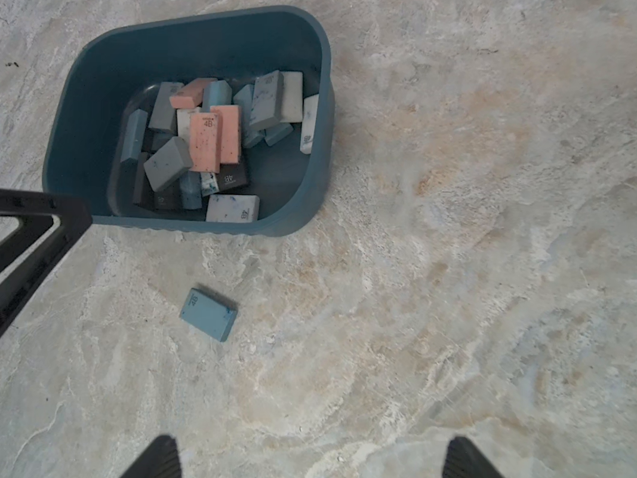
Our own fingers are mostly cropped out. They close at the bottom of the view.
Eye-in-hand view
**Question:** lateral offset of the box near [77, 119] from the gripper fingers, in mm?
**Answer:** 216 mm to the left

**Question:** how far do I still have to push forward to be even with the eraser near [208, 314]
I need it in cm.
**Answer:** 20.1 cm

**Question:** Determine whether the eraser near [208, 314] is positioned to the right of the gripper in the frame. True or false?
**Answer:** false

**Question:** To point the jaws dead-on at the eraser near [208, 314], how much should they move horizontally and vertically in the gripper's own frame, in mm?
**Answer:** 88 mm to the left, 115 mm down

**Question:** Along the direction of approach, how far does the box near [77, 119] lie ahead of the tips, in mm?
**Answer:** 302 mm

